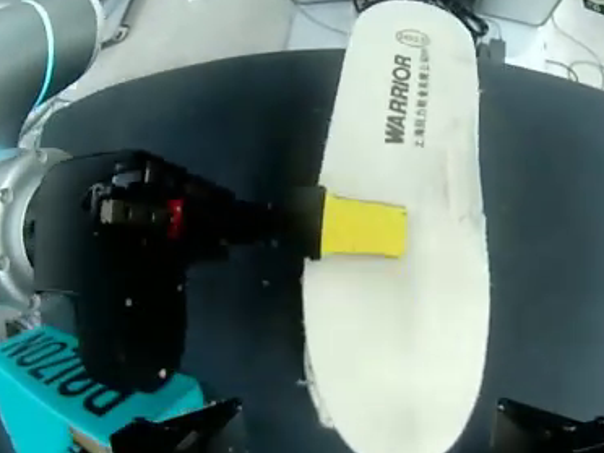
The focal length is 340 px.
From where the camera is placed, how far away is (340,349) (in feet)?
0.469

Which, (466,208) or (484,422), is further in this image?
(484,422)

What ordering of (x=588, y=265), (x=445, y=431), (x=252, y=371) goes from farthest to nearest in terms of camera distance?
(x=252, y=371), (x=588, y=265), (x=445, y=431)

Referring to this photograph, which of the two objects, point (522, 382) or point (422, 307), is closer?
point (422, 307)

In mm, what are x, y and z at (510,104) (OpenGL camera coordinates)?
(180, 121, -259)

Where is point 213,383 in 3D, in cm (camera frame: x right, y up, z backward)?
(-11.1, -17.8, -36.6)

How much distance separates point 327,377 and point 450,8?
42.89 inches

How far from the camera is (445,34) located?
0.152m

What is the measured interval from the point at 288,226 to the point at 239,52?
4.009 feet

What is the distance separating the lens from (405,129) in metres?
0.148

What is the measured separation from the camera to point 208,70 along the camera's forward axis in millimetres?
355

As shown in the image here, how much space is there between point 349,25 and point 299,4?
0.645ft

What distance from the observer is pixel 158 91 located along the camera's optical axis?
379mm

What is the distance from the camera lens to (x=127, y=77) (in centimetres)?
132.9

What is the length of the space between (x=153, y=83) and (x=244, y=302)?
29.6 cm

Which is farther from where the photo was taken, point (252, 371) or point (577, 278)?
point (252, 371)

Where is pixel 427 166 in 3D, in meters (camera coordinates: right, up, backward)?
(0.055, 0.028, -0.145)

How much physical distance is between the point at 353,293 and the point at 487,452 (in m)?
0.296

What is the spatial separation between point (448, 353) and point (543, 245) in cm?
19.5

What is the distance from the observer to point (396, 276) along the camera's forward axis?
0.142 meters

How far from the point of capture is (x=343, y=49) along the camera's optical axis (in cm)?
30.8

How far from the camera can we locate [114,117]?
406 mm

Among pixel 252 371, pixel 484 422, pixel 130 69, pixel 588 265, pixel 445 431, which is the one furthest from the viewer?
pixel 130 69
